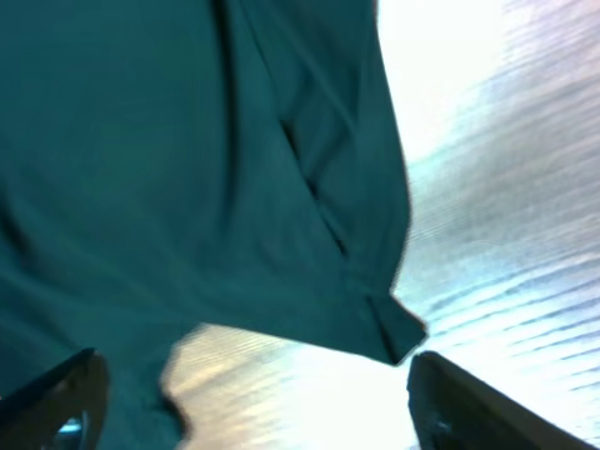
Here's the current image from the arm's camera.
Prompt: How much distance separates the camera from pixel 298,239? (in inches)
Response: 11.7 in, roughly.

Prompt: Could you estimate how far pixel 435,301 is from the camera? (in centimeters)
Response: Around 28.6 cm.

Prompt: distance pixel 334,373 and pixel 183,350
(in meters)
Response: About 0.134 m apart.

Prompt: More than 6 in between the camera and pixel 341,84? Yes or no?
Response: yes

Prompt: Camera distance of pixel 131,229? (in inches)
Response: It's 13.1 in away.

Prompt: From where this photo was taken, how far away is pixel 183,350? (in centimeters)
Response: I'd estimate 35.2 cm.

